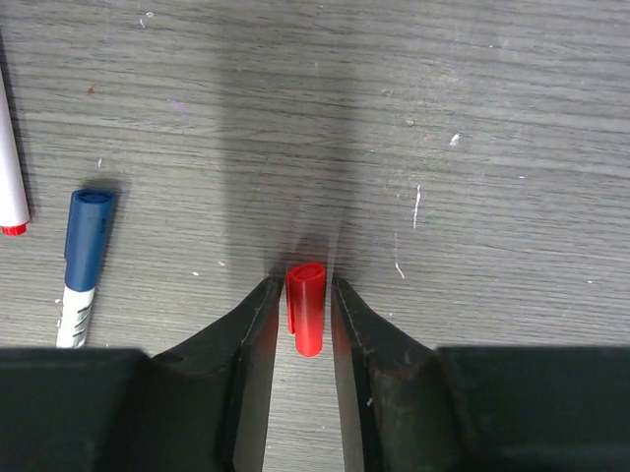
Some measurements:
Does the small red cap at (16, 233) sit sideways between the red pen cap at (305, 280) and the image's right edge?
No

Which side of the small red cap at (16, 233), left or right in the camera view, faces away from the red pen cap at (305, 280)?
Left

